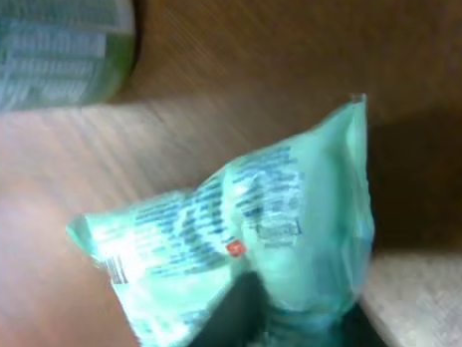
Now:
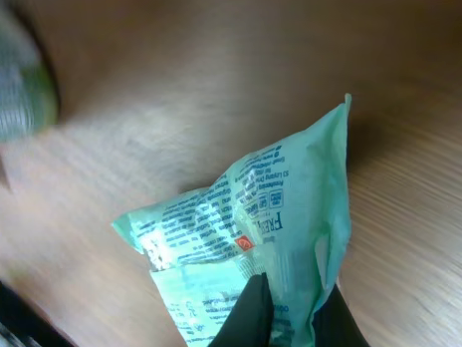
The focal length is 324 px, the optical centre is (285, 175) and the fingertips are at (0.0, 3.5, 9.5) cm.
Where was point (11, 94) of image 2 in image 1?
[84, 66]
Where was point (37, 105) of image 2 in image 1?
[104, 81]
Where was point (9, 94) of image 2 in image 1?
[82, 66]
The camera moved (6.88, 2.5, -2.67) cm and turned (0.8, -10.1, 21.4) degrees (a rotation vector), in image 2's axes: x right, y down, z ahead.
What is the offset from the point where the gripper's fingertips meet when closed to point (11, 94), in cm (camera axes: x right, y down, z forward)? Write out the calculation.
Match in image 1: (84, 66)
Lens distortion: small
Corrected for the turn = (84, 66) rotated by (-0.8, 10.1, -21.4) degrees = (134, 144)
Shift in x = 134 - 11 = 123 px
Pixels from centre = 134 - 285 = -151 px
Depth = (focal length * move right - pixels from centre * move ahead) / shift = (324 * 6.88 - (-151) * (-2.67)) / 123 = (2229.12 - 403.17) / 123 = 1825.95 / 123 = 14.8 cm
Right of the camera ≈ -12.7 cm
Down from the camera ≈ -3.8 cm
Offset = (right, down, depth) - fingertips = (-12.7, -3.8, 14.8) - (0.0, 3.5, 9.5) = (-12.7, -7.3, 5.3) cm
Between the fingers? no
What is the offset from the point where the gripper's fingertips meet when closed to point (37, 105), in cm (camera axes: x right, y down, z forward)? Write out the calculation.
Match in image 1: (104, 81)
Lens distortion: small
Corrected for the turn = (104, 81) rotated by (-0.8, 10.1, -21.4) degrees = (154, 150)
Shift in x = 154 - 37 = 117 px
Pixels from centre = 154 - 285 = -131 px
Depth = (focal length * move right - pixels from centre * move ahead) / shift = (324 * 6.88 - (-131) * (-2.67)) / 117 = (2229.12 - 349.77) / 117 = 1879.35 / 117 = 16.1 cm
Right of the camera ≈ -12.5 cm
Down from the camera ≈ -3.5 cm
Offset = (right, down, depth) - fingertips = (-12.5, -3.5, 16.1) - (0.0, 3.5, 9.5) = (-12.5, -7.0, 6.6) cm
Between the fingers? no
